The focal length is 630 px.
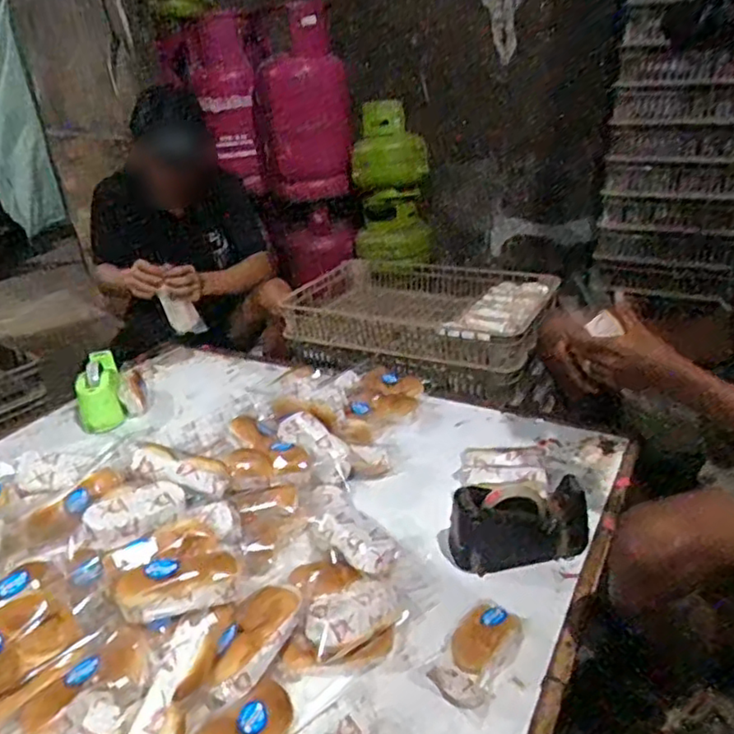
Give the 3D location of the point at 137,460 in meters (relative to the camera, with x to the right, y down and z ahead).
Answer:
(-0.330, 0.135, 0.911)

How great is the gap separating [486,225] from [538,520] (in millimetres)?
1452

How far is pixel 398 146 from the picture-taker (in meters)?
1.84

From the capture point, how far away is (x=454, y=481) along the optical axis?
1.13m

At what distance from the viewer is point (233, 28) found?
1944 mm

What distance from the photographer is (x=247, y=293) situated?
1.65 meters

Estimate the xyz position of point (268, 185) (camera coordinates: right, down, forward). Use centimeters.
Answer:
(-33.7, -62.3, 216.8)

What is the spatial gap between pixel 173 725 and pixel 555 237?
172.0cm

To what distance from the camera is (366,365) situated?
1.44m

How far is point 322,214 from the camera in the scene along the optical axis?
213.3 centimetres

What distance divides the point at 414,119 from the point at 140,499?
1.81 m

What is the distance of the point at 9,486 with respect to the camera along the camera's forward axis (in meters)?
1.05

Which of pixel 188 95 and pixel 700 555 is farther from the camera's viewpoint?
pixel 188 95

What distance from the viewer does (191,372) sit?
153.9 centimetres

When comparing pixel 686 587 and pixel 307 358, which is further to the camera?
pixel 307 358

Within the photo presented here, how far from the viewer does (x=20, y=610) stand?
706 millimetres

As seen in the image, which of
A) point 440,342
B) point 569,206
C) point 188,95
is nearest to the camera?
point 440,342

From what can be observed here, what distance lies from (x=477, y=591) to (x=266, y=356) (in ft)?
3.10

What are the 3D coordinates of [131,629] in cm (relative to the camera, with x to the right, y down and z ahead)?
(-27.4, 30.5, 73.5)

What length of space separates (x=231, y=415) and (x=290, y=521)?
1.101 feet

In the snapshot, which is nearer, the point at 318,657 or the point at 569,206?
the point at 318,657

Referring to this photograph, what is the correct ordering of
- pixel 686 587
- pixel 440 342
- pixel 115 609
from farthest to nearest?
pixel 440 342 > pixel 686 587 > pixel 115 609

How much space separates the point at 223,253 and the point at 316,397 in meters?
0.65
